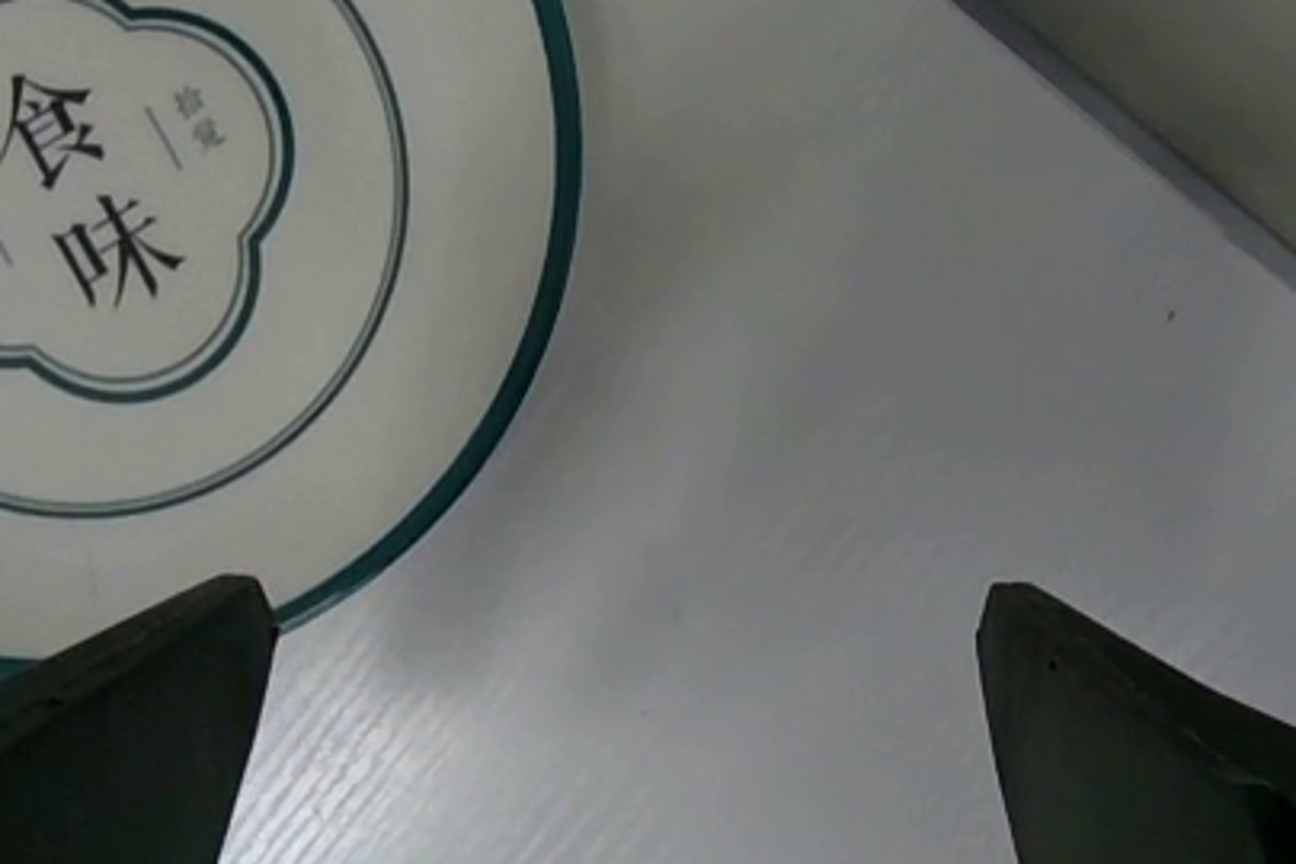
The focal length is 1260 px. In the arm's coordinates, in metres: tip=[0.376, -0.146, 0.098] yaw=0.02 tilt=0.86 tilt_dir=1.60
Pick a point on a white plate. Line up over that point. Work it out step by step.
White plate: pixel (104, 113)
Going straight down, the gripper lands at: (641, 554)
Error right in the picture ~ -0.095 m
Error up in the picture ~ 0.078 m
Picture right, in the arm's axes = (cos(yaw), sin(yaw)) = (cos(0.02), sin(0.02)) = (1.000, 0.020)
Picture up, in the arm's axes = (-sin(yaw), cos(yaw)) = (-0.020, 1.000)
Move = error right * picture right + error up * picture up = -0.095 * (1.000, 0.020) + 0.078 * (-0.020, 1.000) = (-0.097, 0.076) m
Target = tip + move = (0.376, -0.146) + (-0.097, 0.076) = (0.279, -0.070) m
Length of the move = sqrt((-0.097)**2 + 0.076**2) = 0.123 m
Lined up to begin with (within 0.02 m)? 0.123 >= 0.02, so no
